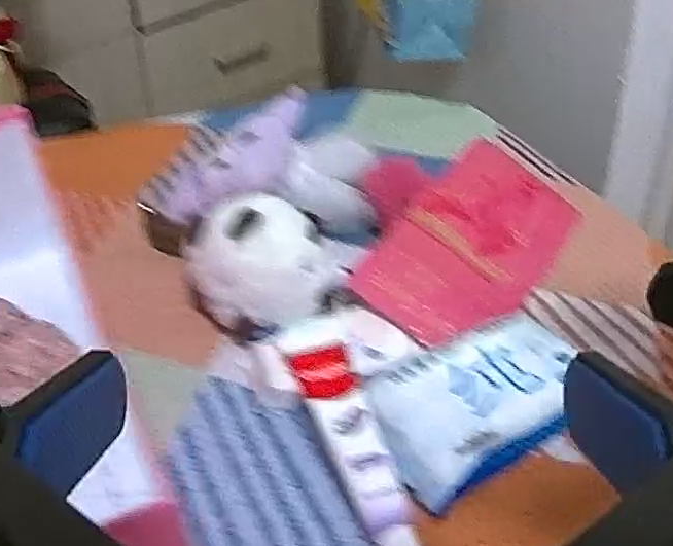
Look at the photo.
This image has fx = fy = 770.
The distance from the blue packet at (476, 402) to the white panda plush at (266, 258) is 0.13 meters.
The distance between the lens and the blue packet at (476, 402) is 0.37 meters.
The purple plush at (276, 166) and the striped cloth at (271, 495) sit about 0.20 meters from each other.
